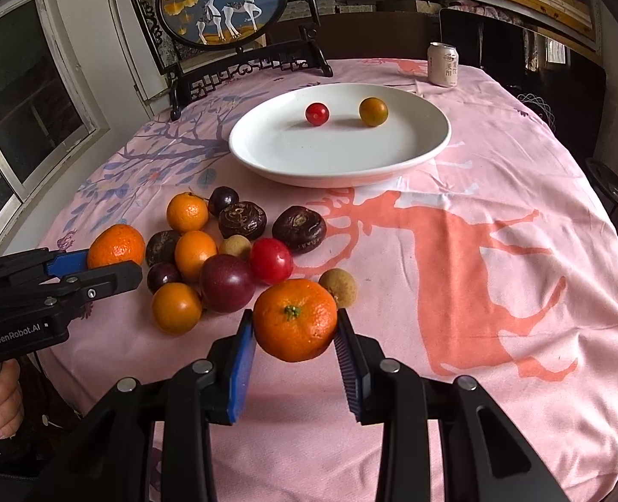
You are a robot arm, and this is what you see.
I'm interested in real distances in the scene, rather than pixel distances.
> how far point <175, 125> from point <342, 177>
18.8 inches
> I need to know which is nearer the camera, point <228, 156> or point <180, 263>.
point <180, 263>
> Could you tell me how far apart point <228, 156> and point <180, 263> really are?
7.4 inches
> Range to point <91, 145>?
35.7 inches
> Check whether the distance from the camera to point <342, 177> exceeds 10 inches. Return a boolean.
false
